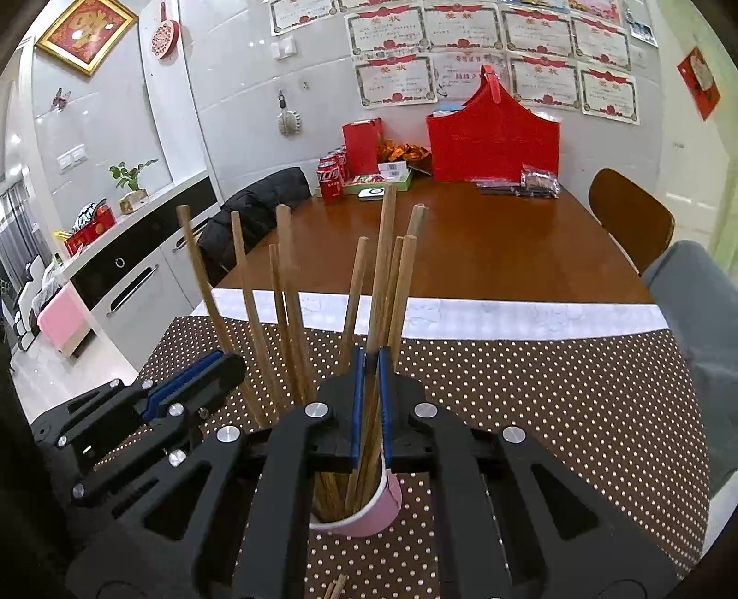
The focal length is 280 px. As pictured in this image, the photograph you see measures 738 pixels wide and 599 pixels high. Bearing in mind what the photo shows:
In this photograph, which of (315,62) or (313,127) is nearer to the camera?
(315,62)

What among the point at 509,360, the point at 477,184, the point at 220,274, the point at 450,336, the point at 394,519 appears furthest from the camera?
the point at 477,184

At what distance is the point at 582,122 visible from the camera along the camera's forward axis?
680 mm

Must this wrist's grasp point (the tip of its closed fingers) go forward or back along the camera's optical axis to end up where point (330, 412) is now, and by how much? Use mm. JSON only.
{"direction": "back", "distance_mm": 55}

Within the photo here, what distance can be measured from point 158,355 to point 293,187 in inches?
26.17

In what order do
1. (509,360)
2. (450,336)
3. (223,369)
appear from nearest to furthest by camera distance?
(223,369)
(509,360)
(450,336)

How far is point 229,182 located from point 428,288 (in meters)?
1.243

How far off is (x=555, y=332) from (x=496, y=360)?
0.093 metres

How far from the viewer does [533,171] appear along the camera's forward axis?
0.678 metres

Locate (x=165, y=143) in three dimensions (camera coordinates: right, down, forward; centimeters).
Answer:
(-112.0, -77.0, 110.9)

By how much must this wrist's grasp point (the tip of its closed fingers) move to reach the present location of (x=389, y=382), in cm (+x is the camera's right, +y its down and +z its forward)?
(0.5, -0.4, -3.8)

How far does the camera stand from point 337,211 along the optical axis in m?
0.719

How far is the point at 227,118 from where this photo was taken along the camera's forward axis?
1.013 meters

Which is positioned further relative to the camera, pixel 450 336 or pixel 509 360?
pixel 450 336

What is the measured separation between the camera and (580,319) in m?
0.304

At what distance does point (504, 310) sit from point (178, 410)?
0.366 metres

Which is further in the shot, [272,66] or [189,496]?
[272,66]

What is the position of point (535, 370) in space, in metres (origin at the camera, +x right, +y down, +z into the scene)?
(0.183, 0.096, 0.269)

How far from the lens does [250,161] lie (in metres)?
1.132

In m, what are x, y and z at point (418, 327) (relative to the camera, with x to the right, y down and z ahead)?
(0.060, 0.055, 0.355)

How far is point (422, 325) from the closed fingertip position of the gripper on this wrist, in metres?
0.237

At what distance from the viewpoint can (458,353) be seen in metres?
0.312

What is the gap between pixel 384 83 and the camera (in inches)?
32.19

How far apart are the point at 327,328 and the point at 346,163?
2.253 feet

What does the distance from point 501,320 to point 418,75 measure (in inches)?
34.48

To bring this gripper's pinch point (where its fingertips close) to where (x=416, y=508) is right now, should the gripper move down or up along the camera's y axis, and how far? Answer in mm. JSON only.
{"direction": "down", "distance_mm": 155}

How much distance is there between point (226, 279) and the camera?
536mm
